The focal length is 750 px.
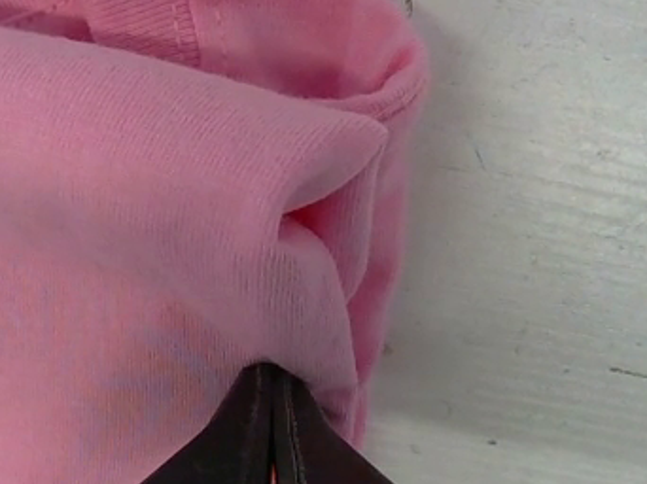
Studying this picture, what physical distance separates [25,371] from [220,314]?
0.156 feet

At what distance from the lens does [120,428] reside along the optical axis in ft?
0.470

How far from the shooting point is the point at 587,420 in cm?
15.1

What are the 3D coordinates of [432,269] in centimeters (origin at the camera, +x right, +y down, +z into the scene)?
(2.0, 0.5, 14.2)

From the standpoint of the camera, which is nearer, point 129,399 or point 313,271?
point 313,271

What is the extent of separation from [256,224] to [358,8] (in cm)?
3.9

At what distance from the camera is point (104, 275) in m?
0.126

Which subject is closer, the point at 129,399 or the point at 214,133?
the point at 214,133

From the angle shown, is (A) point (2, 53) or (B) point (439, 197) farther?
(B) point (439, 197)

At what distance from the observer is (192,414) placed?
0.140 metres

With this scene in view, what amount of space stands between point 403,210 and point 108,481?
0.081 m

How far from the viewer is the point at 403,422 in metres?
0.157

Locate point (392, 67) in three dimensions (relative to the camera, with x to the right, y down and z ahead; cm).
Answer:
(1.1, -2.7, 12.0)

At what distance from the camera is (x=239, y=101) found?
0.363 feet

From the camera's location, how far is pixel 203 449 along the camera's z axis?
9.9cm

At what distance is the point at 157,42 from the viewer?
12.2 cm

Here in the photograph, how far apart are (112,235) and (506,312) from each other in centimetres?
7.5

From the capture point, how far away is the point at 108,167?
0.356 ft

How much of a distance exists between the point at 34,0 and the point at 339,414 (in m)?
0.089

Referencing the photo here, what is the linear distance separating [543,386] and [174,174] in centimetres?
8.7

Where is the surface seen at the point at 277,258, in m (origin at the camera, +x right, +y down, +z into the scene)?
(-0.007, 0.002, 0.110)
